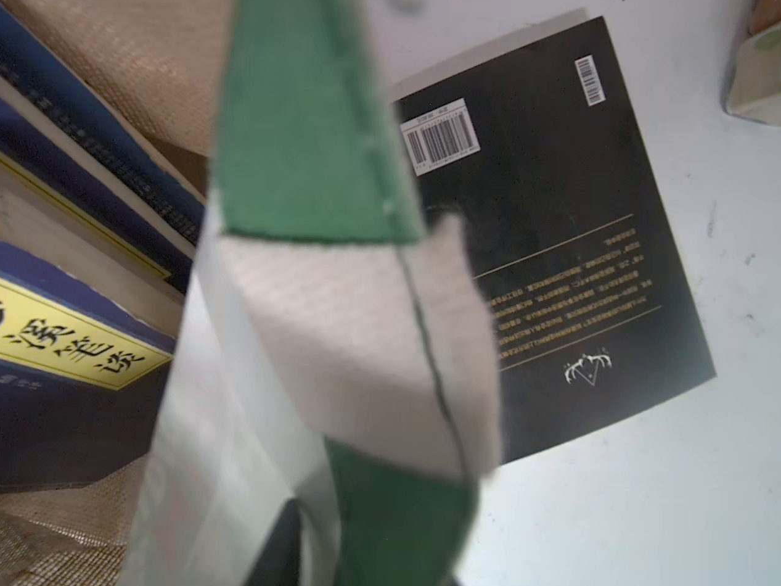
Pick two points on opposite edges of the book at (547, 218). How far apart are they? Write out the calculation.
Actual size ≈ 22.3 cm
Edge pixels: (491, 44), (614, 421)
Apparent size = √((614 - 491)² + (421 - 44)²) = 397 px
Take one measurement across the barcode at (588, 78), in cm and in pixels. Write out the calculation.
Actual size ≈ 2.6 cm
Edge pixels: (582, 58), (597, 103)
Apparent size = √((597 - 582)² + (103 - 58)²) = 47 px
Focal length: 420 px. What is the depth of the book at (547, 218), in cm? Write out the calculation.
Distance from the camera = focal length · actual size / apparent size = 420 · 22.3 / 397 = 23.6 cm
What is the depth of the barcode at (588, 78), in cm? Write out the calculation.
Distance from the camera = focal length · actual size / apparent size = 420 · 2.6 / 47 = 23.2 cm
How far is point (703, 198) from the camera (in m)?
0.257
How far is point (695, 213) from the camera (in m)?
0.257
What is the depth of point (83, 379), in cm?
14.7
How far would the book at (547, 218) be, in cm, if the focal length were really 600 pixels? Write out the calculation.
Distance from the camera = focal length · actual size / apparent size = 600 · 22.3 / 397 = 33.7 cm
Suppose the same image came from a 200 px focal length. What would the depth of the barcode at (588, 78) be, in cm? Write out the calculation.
Distance from the camera = focal length · actual size / apparent size = 200 · 2.6 / 47 = 11.1 cm
